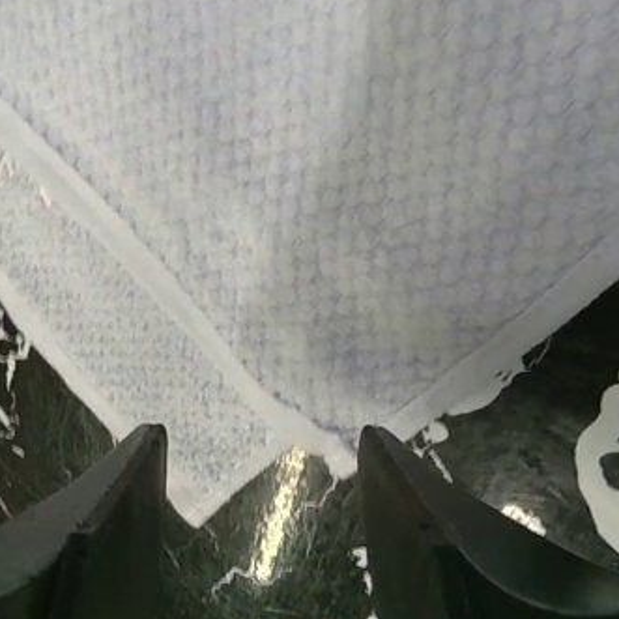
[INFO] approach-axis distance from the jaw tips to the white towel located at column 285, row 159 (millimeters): 44
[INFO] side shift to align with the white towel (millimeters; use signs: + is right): +5
